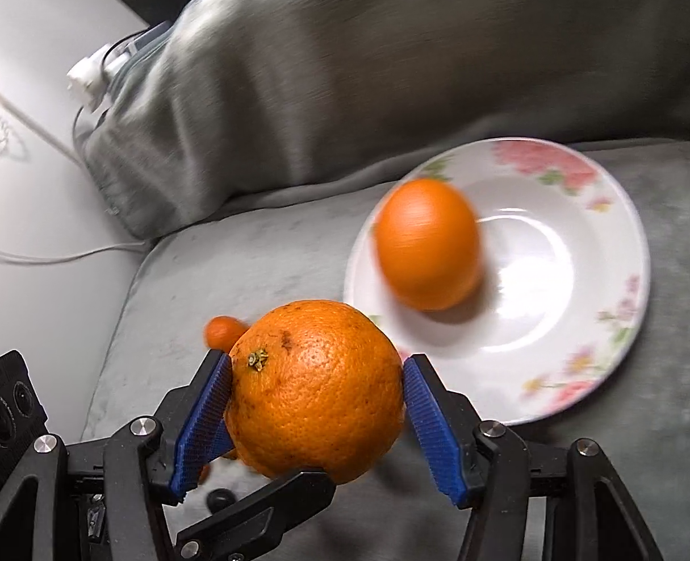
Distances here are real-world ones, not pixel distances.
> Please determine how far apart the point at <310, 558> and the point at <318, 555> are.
0.6 centimetres.
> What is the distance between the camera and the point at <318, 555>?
16.6 centimetres.
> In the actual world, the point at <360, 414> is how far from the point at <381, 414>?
0.8 centimetres.
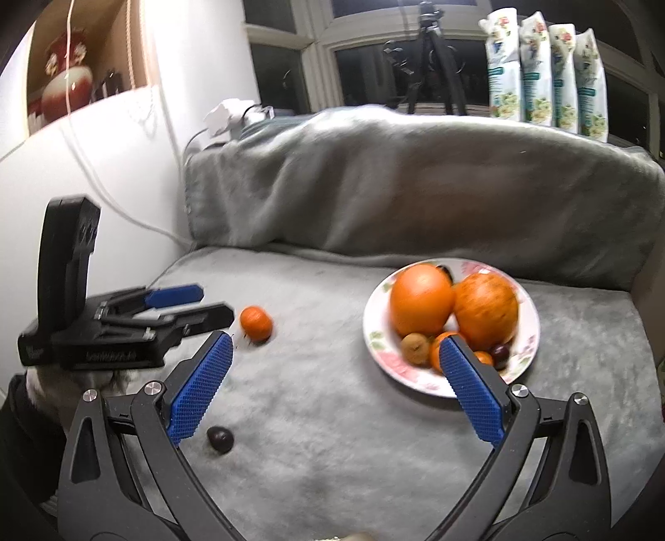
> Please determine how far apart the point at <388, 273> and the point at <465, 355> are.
25.7 centimetres.
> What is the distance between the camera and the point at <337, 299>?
31.7 centimetres.
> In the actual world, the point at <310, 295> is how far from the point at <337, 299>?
3.8 centimetres.
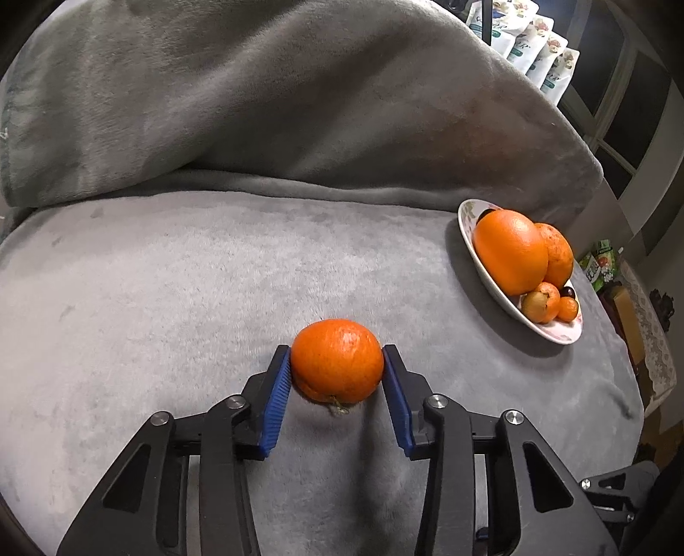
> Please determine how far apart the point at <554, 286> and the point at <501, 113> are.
17.6 centimetres.
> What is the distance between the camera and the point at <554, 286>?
18.1 centimetres.
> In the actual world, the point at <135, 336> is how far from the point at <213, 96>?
15.2 centimetres.
